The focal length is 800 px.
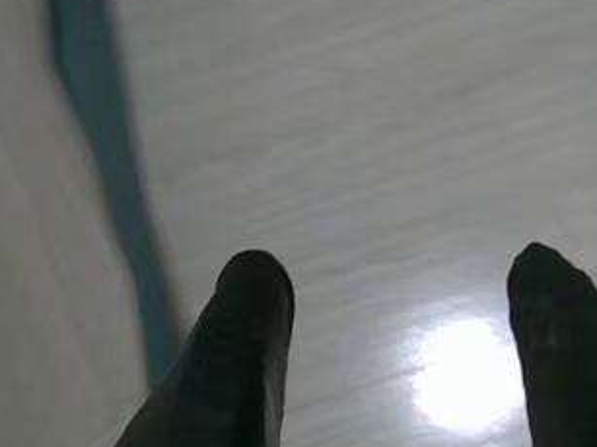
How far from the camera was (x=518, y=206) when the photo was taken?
0.772m

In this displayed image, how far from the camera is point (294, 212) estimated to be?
818 mm

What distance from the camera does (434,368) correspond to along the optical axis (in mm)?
724

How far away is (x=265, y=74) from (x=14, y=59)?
0.363m

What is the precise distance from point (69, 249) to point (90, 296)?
35 millimetres

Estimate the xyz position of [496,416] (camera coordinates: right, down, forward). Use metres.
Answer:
(0.173, 0.168, 0.693)

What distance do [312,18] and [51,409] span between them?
21.72 inches

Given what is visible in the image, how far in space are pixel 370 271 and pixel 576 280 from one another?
26.59 inches

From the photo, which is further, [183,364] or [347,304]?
[347,304]

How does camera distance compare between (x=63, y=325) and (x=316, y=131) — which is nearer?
(x=63, y=325)

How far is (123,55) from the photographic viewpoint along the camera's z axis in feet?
2.993

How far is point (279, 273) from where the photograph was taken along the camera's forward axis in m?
0.098

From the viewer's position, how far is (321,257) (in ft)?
2.610

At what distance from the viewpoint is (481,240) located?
0.766m

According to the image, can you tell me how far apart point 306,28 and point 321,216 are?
220 millimetres

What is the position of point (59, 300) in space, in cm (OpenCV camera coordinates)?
(-14.7, 4.7, 50.0)

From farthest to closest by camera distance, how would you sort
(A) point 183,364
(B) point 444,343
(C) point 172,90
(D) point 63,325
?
(C) point 172,90 → (B) point 444,343 → (D) point 63,325 → (A) point 183,364

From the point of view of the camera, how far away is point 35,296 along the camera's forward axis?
47.9cm

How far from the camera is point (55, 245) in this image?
1.681 feet

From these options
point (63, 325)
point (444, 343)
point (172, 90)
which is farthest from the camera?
point (172, 90)

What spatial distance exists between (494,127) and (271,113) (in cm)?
23.9

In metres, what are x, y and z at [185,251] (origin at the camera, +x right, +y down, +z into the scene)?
(-0.117, 0.029, 0.833)
